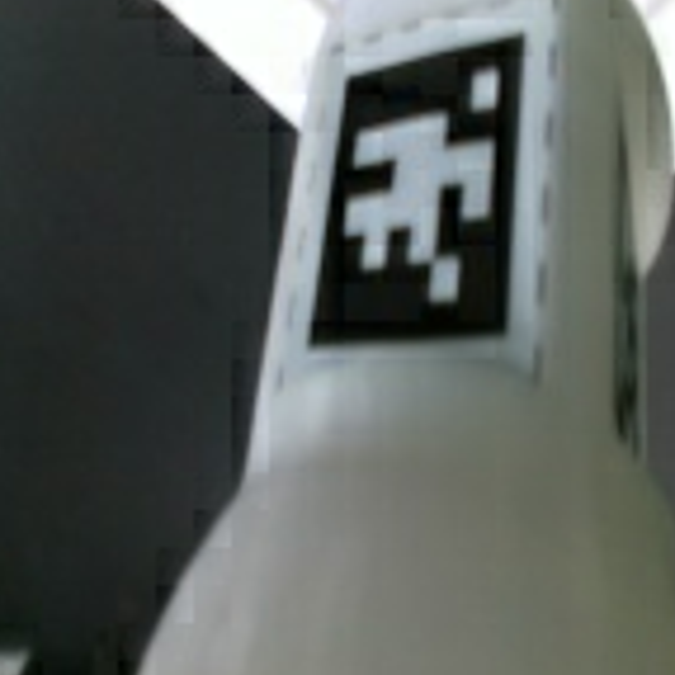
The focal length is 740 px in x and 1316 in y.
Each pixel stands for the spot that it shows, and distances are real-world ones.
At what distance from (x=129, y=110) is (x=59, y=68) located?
22mm

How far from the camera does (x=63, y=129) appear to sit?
0.779 feet

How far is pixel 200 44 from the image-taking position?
0.217 m

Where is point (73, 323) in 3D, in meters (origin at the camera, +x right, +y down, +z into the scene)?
(-0.097, -0.003, 0.275)

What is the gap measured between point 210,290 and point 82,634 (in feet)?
0.531

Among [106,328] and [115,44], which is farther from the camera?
[106,328]

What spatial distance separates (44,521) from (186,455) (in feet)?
0.253

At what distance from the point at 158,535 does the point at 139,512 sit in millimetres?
11

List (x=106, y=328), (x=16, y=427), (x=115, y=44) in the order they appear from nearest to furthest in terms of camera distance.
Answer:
(x=115, y=44) → (x=106, y=328) → (x=16, y=427)

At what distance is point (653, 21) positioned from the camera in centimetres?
16.0

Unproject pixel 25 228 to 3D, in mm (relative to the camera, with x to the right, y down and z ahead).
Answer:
(-107, -21, 258)

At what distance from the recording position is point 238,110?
0.225m

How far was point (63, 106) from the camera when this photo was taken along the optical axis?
23.4 cm

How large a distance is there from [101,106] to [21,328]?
7.6 cm

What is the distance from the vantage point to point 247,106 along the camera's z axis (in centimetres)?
22.3

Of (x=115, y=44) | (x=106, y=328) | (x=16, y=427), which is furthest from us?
(x=16, y=427)

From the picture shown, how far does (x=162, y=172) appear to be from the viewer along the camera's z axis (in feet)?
0.783

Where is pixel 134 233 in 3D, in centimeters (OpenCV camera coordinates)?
(-6.8, -2.0, 25.2)

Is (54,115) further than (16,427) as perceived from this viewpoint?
No

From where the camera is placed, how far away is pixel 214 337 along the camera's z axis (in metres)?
0.267

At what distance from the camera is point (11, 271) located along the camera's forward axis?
0.878 feet

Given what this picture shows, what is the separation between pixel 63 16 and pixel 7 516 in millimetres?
163

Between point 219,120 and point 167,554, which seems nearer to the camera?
point 219,120
